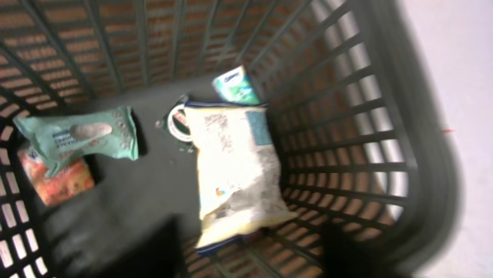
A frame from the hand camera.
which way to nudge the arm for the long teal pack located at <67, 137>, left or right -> Left
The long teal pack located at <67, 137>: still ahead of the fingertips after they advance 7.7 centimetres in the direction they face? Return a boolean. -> True
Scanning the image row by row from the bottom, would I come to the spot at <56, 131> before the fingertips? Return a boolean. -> False
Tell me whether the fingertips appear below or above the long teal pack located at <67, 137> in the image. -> Below
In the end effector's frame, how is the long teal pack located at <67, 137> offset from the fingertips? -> 21.2 centimetres to the left, 5.4 centimetres down and 19.1 centimetres forward
